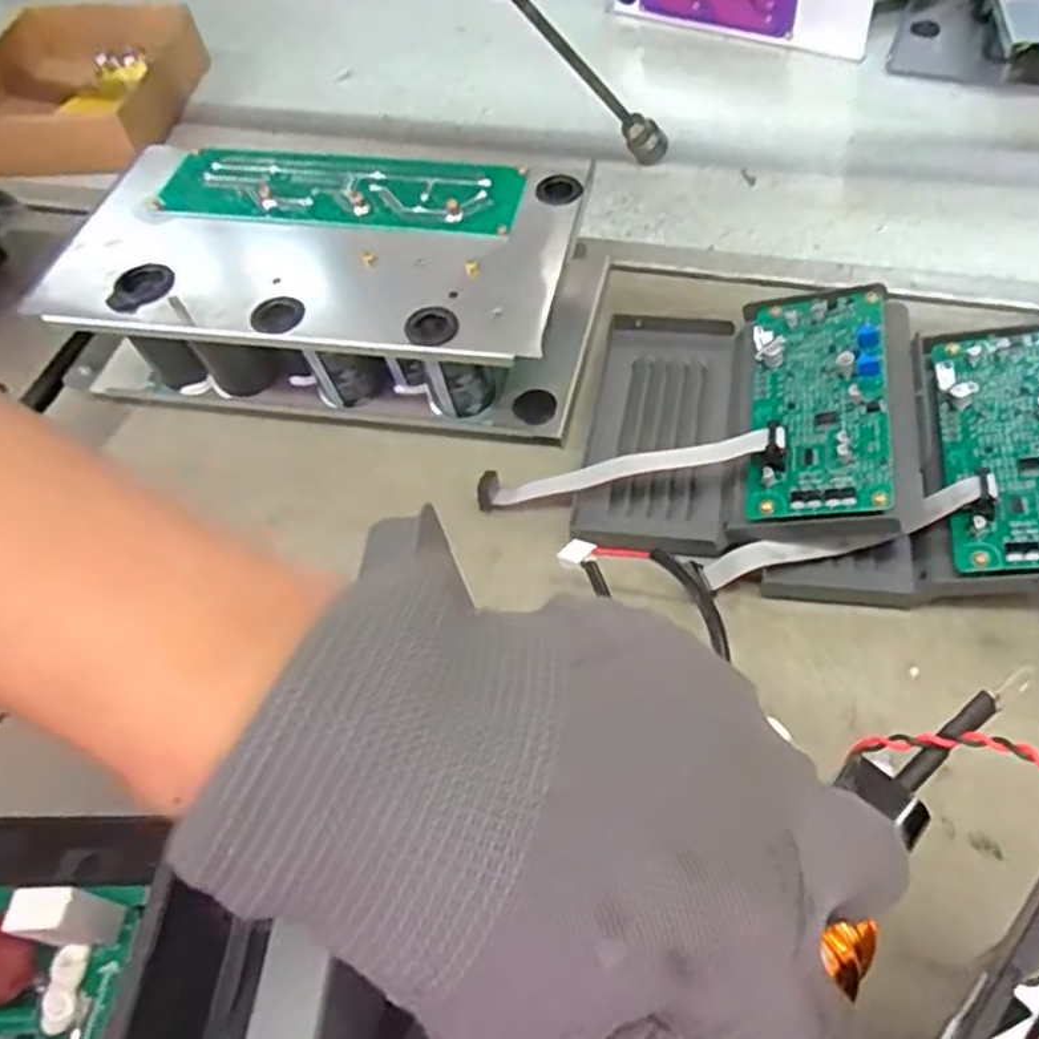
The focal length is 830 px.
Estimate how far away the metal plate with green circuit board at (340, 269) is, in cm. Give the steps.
Edges: (65, 245), (563, 266)
Physical size ≈ 27.1 cm
Size in pixels = √((563 - 65)² + (266 - 245)²) = 498 px
Distance from the camera = focal length × physical size / size in pixels = 830 × 27.1 / 498 = 45.2 cm
